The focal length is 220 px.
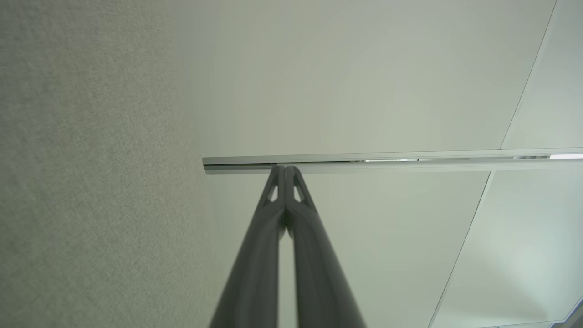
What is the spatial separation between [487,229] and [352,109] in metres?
0.736

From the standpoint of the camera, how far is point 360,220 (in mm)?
844

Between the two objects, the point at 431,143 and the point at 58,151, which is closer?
the point at 58,151

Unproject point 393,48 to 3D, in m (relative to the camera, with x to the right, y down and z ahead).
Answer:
(0.275, -0.288, 0.596)

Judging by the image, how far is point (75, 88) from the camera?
162mm

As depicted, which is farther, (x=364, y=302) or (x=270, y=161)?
(x=364, y=302)

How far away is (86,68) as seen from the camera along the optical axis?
0.172 m

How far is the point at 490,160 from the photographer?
72.8cm

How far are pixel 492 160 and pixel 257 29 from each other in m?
0.852

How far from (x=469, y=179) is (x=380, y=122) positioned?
1.359ft

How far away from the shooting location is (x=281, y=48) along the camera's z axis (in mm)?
599

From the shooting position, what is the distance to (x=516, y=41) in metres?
0.582

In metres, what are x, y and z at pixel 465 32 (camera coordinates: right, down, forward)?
(0.464, -0.328, 0.576)

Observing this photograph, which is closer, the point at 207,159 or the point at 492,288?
the point at 207,159

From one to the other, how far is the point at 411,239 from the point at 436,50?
687 millimetres

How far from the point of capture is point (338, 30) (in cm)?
58.0

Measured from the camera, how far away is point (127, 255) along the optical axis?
0.204m

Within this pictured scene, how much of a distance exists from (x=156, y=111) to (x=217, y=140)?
17.54 inches

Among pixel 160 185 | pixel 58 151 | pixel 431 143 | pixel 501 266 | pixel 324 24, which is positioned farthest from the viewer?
pixel 501 266

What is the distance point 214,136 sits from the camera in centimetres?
70.1

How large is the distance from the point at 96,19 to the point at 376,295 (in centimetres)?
125.9

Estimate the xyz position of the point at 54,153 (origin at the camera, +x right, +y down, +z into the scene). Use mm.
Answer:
(-162, -1, 144)

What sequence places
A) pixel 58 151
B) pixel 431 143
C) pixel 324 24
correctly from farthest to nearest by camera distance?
1. pixel 431 143
2. pixel 324 24
3. pixel 58 151
